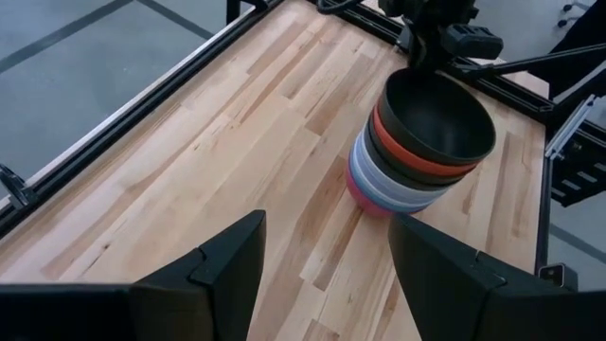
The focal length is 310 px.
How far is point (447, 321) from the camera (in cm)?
7.1
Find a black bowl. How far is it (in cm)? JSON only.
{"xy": [428, 179], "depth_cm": 37.9}
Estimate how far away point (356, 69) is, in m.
0.716
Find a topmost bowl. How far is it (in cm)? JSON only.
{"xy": [436, 119], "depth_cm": 42.9}
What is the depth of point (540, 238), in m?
0.586
